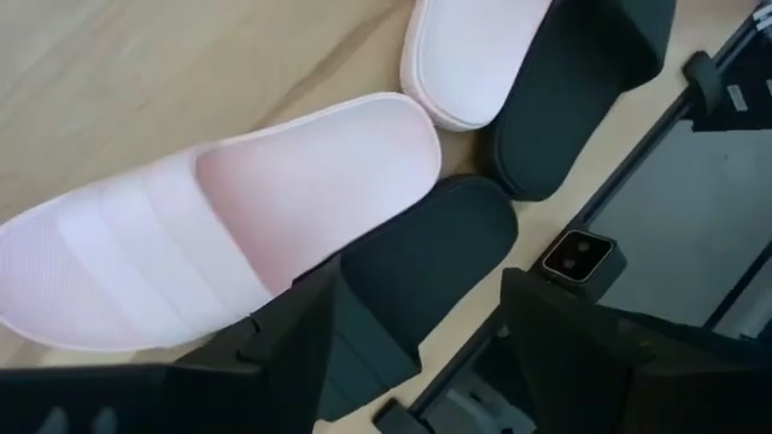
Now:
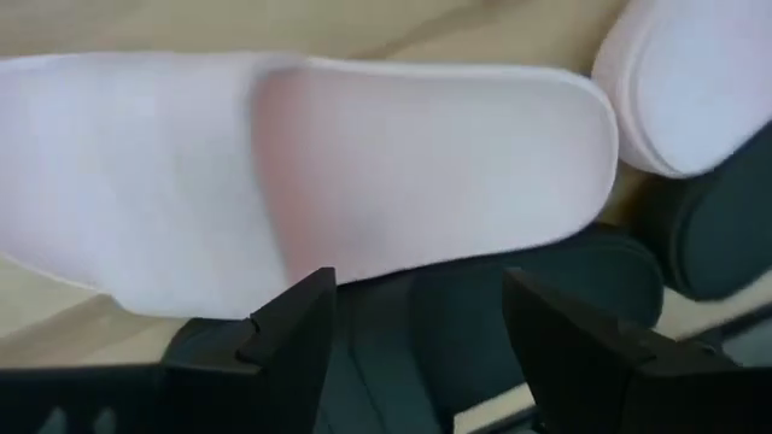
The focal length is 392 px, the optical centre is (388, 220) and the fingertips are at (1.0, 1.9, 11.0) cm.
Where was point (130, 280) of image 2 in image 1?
[159, 323]
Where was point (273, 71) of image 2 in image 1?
[199, 157]
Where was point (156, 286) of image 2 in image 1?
[177, 320]
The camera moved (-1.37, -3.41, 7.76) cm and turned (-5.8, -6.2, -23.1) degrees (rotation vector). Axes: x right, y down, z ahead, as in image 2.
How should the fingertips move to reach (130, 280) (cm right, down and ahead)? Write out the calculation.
Match in image 1: (159, 323)
Lens distortion: small
Corrected for the turn = (159, 323) rotated by (5.8, 6.2, 23.1) degrees = (201, 195)
Disparity in y = 195 - 280 = -85 px
Pixels from centre = 195 - 220 = -25 px
Depth = (focal length * move down - pixels from centre * move ahead) / disparity = (392 * (-3.41) - (-25) * 7.76) / (-85) = (-1336.72 - (-194)) / (-85) = -1142.72 / (-85) = 13.4 cm
Right of the camera = (x - centre x) * depth / focal length = (130 - 388) * 13.4 / 392 = -8.8 cm
Down from the camera = (y - centre y) * depth / focal length = (280 - 220) * 13.4 / 392 = 2.1 cm
From the fingertips = (right, down, depth) - fingertips = (-8.8, 2.1, 13.4) - (1.0, 1.9, 11.0) = (-9.8, 0.2, 2.4) cm
Would the fingertips close on that exact spot? no
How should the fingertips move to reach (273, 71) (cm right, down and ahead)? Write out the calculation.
Match in image 1: (199, 157)
Lens distortion: small, but there's too little parallax to triangulate reliably
Depth by eye ~ 11.8 cm
Right of the camera = (x - centre x) * depth / focal length = (273 - 388) * 11.8 / 392 = -3.5 cm
Down from the camera = (y - centre y) * depth / focal length = (71 - 220) * 11.8 / 392 = -4.5 cm
From the fingertips = (right, down, depth) - fingertips = (-3.5, -4.5, 11.8) - (1.0, 1.9, 11.0) = (-4.5, -6.4, 0.8) cm
Would the fingertips close on that exact spot? no
